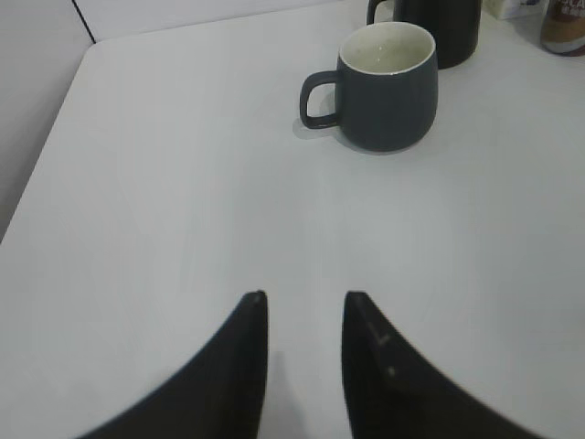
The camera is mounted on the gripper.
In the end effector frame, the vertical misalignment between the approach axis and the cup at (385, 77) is 42 mm up.
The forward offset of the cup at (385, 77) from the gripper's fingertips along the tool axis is 266 mm.
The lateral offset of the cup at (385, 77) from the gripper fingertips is 68 mm to the right.
